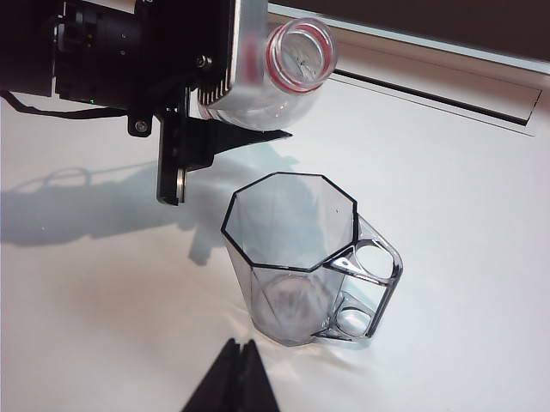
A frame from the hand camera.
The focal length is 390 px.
The camera sees the mug at pixel <292, 250> at a depth of 29 centimeters.
The camera sees point <92, 52> at a depth of 21 centimeters.
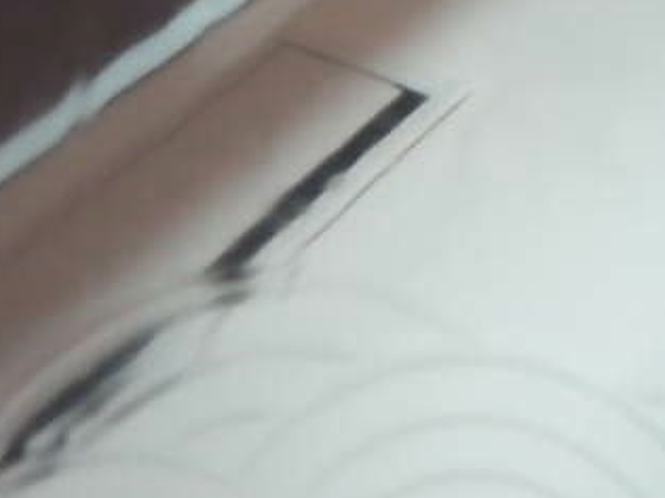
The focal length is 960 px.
The camera sees point <611, 311> at a depth of 29 centimeters.
The camera sees point <602, 26> at a depth of 39 centimeters.
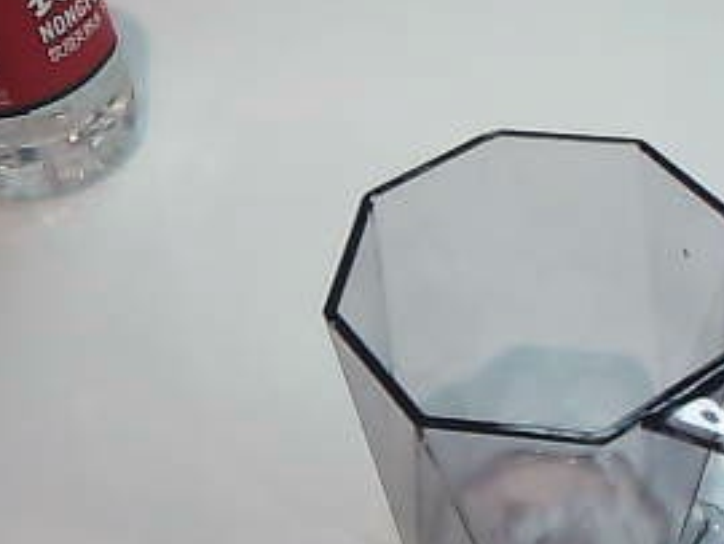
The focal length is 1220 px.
The camera sees point <510, 306> at a depth of 28 centimeters.
The camera sees point <226, 148> at a depth of 41 centimeters.
